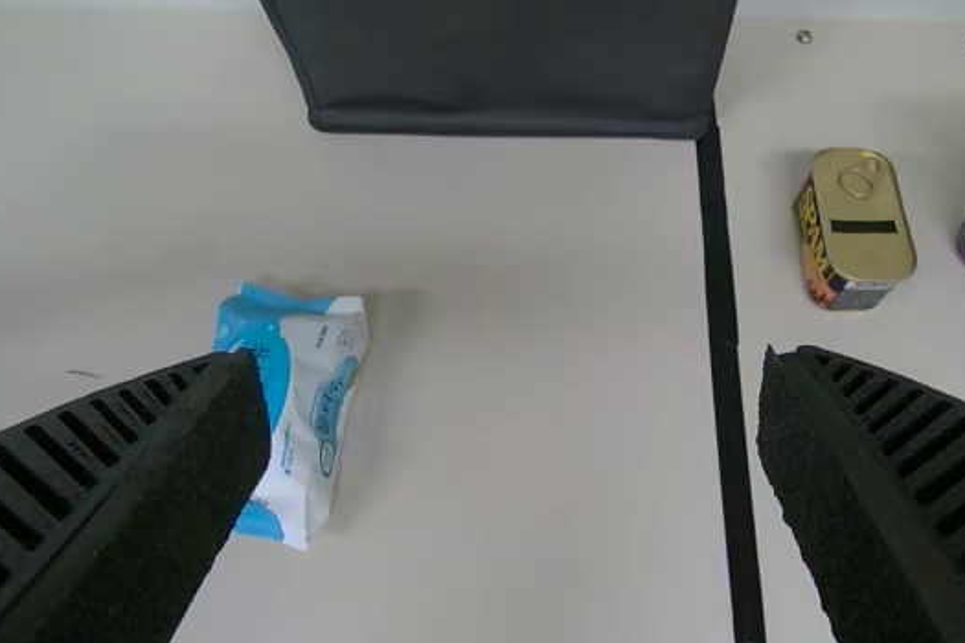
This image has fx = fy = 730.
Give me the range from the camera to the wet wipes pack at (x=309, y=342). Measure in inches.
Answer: About 16.3 inches.
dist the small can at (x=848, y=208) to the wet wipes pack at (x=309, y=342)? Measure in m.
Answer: Around 0.344 meters, point to point.
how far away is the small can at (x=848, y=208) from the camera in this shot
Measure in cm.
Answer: 46.6 centimeters from the camera.
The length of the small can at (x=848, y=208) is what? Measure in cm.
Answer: close to 10.9 centimeters
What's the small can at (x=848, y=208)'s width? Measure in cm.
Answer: About 6.5 centimeters across.
